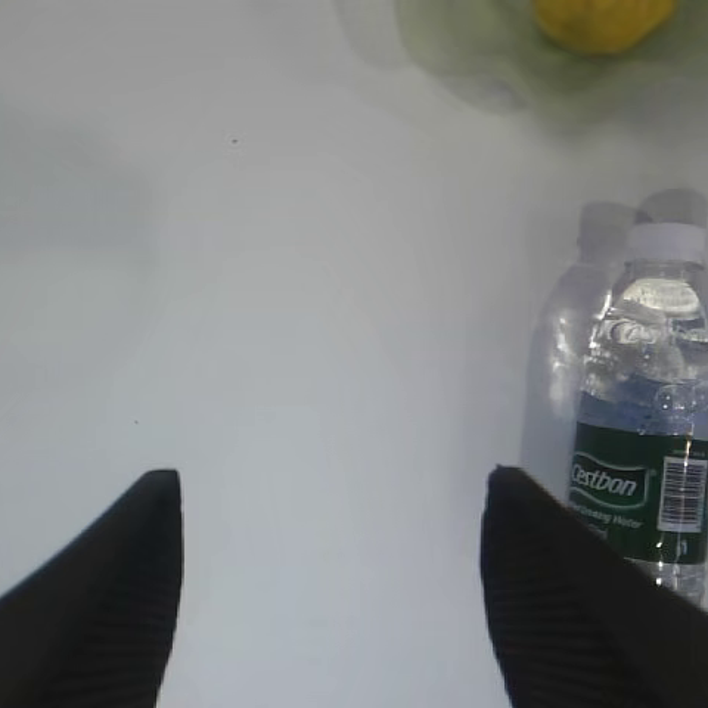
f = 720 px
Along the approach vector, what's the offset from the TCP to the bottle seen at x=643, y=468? Approx. 17.1 centimetres.
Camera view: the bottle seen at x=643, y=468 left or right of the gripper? Confirmed: right.
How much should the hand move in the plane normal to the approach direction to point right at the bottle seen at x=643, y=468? You'd move 13.6 centimetres right and 9.5 centimetres down.
